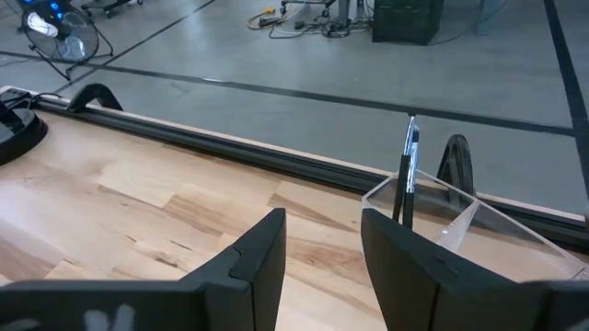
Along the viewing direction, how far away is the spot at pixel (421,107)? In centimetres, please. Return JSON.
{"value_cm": 179.4}
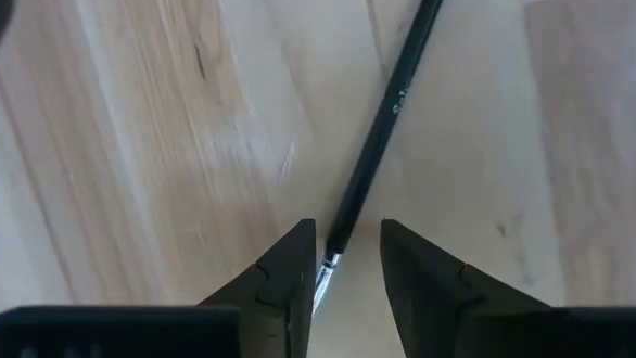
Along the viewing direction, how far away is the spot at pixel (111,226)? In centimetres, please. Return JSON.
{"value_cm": 11.7}
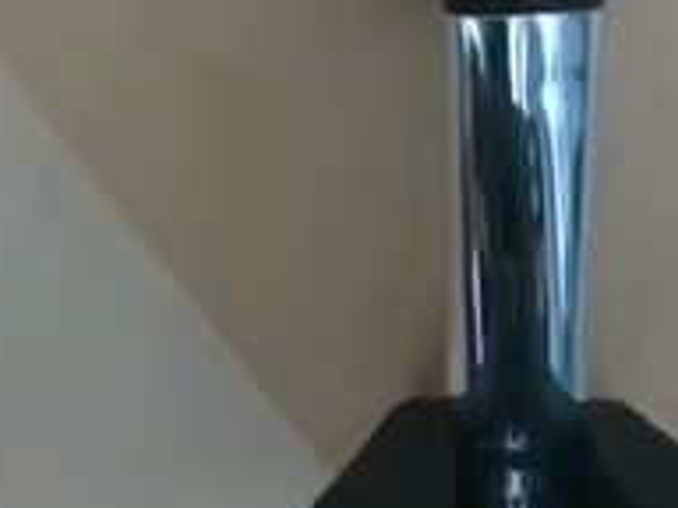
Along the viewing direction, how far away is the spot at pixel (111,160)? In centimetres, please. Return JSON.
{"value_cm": 8.3}
